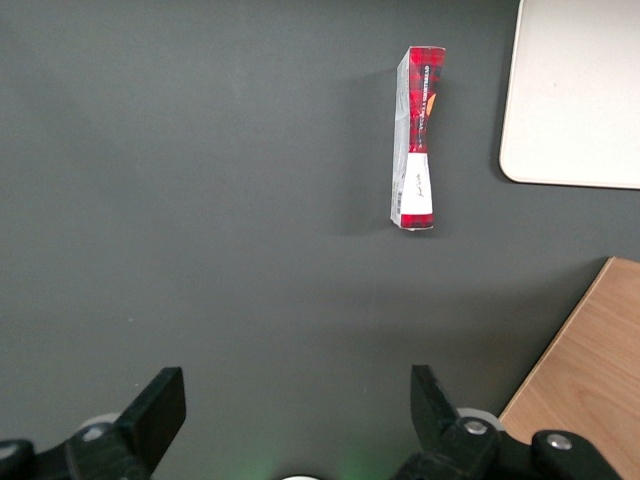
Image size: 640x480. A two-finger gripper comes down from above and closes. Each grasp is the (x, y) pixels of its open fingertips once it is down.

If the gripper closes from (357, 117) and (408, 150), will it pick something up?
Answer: No

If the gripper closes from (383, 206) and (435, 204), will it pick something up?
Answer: No

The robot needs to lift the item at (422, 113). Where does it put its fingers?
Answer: [[385, 143], [439, 143]]

